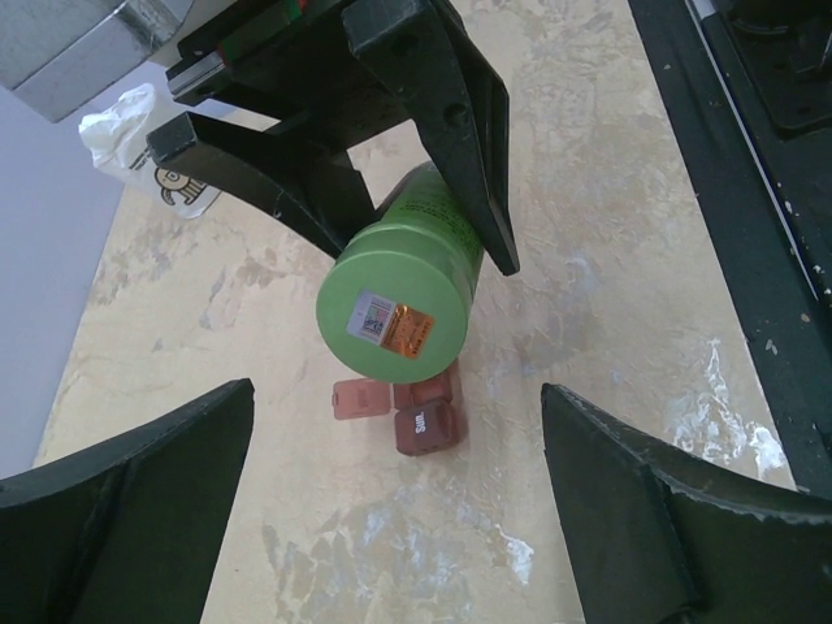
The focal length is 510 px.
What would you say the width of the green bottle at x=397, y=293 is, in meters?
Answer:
My estimate is 0.046 meters.
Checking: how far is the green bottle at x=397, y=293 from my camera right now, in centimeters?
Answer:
15.5 centimeters or so.
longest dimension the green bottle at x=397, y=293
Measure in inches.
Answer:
It's 2.7 inches long.
